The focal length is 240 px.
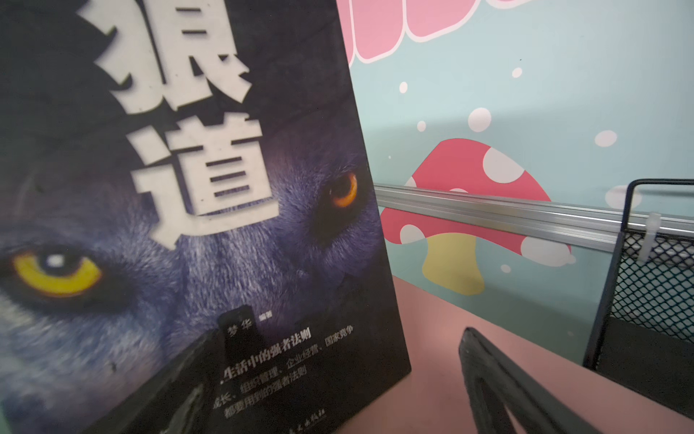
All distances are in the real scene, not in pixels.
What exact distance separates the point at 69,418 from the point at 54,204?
6.6 cm

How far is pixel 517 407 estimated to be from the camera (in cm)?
6.3

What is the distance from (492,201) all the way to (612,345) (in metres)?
0.161

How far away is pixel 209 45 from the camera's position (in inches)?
3.72

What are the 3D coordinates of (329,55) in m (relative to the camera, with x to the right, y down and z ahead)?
(-0.005, -0.068, 0.115)

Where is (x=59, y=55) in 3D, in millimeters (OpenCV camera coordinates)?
(-90, -45, 77)

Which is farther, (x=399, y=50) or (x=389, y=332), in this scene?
(x=399, y=50)

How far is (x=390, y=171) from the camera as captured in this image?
1.463 feet

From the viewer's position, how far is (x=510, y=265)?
330 millimetres

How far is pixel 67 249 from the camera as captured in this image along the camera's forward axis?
78 mm

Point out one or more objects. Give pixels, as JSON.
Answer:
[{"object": "black wire mesh basket", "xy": [657, 286]}]

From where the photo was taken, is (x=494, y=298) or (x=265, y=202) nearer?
(x=265, y=202)

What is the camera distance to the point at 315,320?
0.367 ft

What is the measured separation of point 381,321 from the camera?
0.128 meters

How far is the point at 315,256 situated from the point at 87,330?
81mm

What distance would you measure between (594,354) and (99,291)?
9.39 inches

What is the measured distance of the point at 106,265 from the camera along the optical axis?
0.082 m

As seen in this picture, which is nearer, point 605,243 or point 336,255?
point 336,255
